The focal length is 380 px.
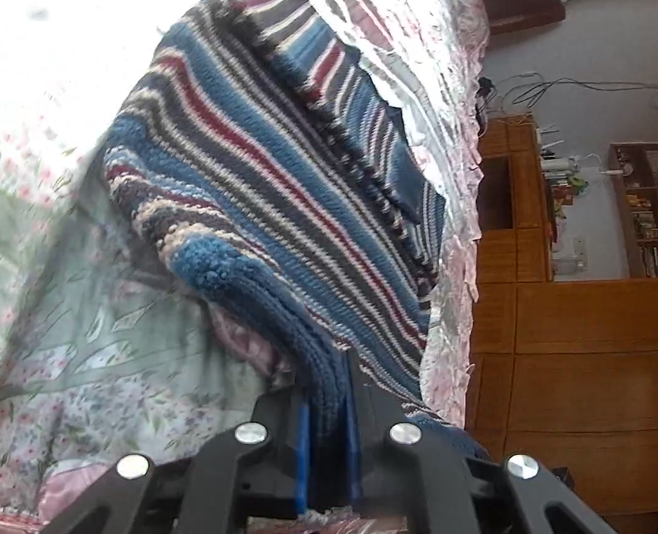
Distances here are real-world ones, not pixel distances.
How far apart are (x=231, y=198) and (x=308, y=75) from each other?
16.7cm

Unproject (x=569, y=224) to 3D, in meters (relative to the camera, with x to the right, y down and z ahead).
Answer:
(1.707, -0.306, 2.310)

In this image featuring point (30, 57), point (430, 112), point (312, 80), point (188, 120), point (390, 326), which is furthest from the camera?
point (430, 112)

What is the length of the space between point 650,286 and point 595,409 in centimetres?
67.3

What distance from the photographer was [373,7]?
1.813ft

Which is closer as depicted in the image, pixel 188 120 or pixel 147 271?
pixel 147 271

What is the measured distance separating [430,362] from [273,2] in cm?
55.0

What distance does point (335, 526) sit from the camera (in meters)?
0.404

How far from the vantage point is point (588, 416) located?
1.297m

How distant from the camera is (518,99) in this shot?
2.064 meters

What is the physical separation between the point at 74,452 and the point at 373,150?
451mm

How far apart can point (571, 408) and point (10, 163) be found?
1.865m

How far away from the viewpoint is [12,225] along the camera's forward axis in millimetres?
131

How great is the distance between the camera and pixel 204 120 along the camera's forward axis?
25.3 centimetres

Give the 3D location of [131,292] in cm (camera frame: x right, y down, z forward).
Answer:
(-11.0, 1.4, 19.3)

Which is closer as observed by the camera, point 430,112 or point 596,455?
point 430,112

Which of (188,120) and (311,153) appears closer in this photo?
(188,120)

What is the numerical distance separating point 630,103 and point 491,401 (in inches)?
83.69

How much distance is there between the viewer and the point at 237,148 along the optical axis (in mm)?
277

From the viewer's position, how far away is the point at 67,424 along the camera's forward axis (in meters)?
0.156

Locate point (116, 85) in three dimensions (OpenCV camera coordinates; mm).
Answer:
(-126, -108, 183)

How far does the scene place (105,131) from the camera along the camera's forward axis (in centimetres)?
17.6

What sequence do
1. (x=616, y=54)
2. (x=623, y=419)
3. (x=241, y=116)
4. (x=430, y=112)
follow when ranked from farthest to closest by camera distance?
(x=616, y=54), (x=623, y=419), (x=430, y=112), (x=241, y=116)
